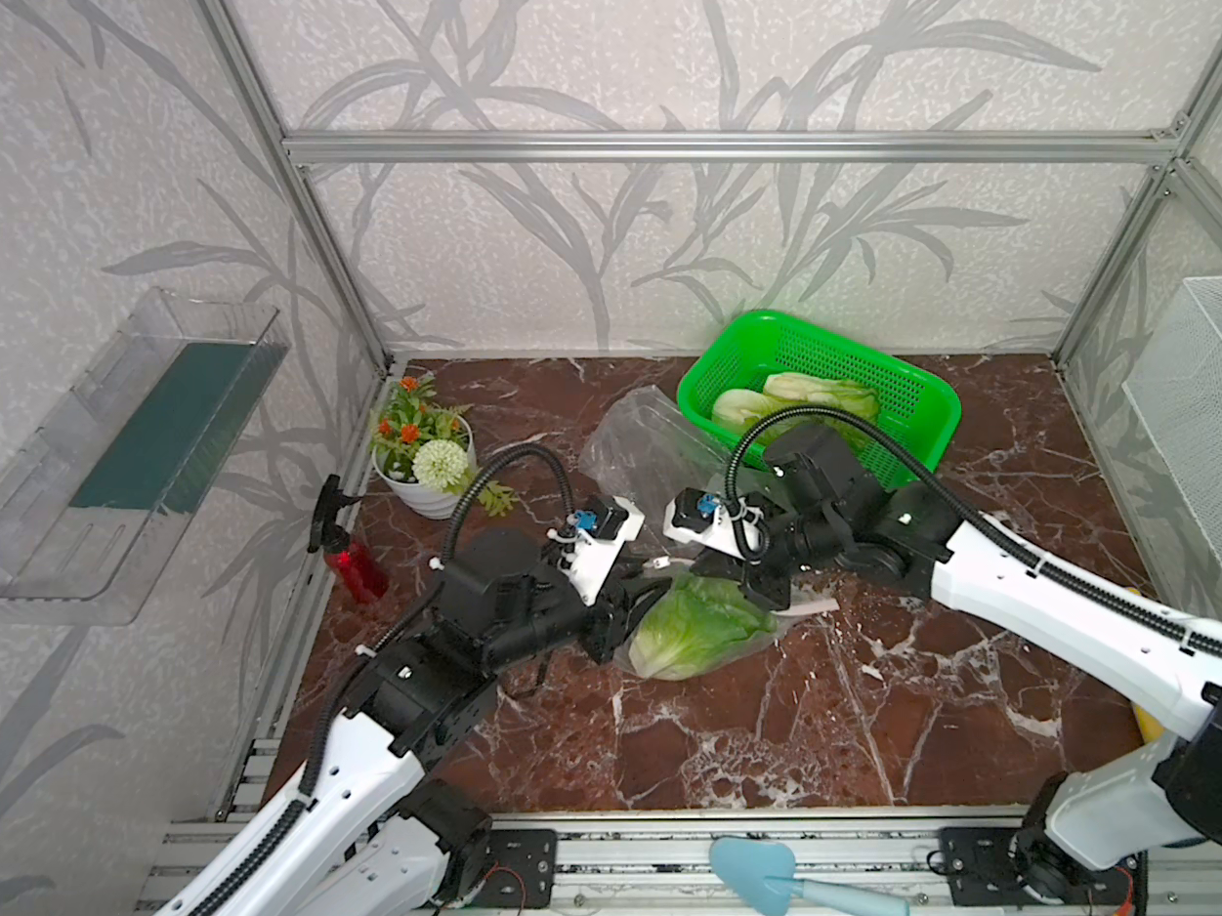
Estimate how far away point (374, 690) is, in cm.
51.7
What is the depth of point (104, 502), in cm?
65.0
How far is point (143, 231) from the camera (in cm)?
74.5
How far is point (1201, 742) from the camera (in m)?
0.421
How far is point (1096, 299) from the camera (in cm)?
114.6
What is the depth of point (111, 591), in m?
0.546
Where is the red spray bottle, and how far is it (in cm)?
(364, 579), 91.6 cm
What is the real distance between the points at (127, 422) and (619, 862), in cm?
67.7
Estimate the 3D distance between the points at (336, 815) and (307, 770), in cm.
3.8
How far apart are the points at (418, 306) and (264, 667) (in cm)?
57.9
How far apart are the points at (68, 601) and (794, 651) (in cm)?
71.6
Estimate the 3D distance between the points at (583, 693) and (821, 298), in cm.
71.1
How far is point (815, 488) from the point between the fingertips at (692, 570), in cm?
20.2
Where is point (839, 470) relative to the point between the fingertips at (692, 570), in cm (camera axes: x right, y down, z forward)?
12.0, -11.4, -15.5
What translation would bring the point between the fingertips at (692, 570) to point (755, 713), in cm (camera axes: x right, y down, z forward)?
7.6, 19.5, 11.9
